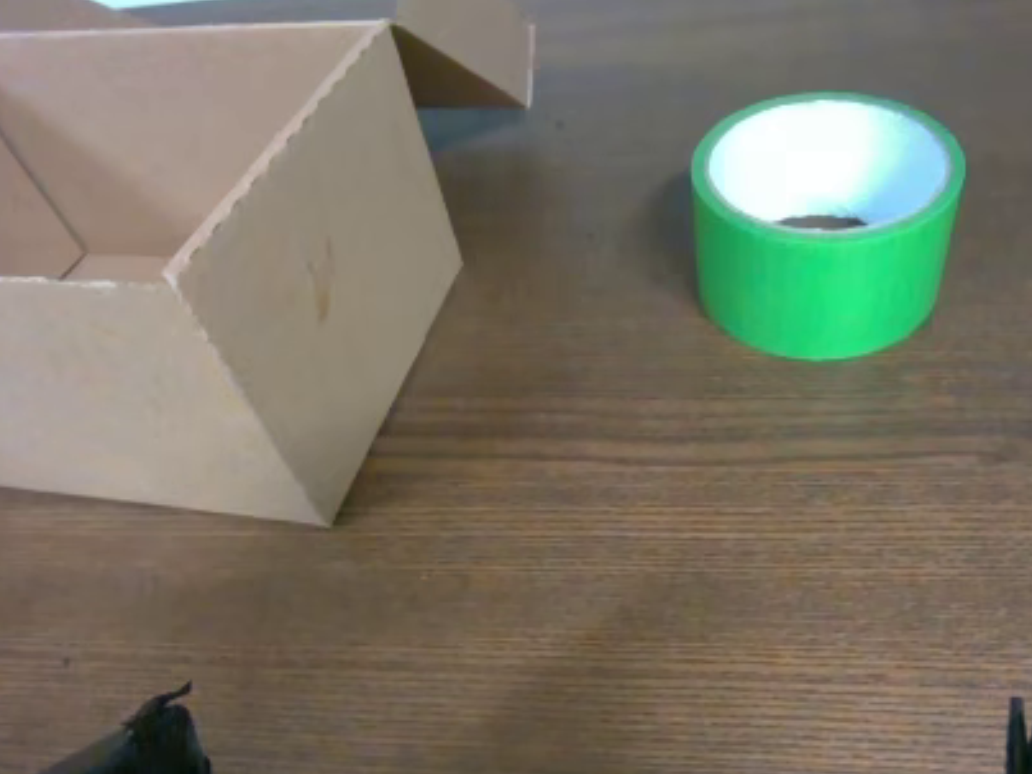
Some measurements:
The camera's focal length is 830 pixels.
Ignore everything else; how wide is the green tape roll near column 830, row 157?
8.2 cm
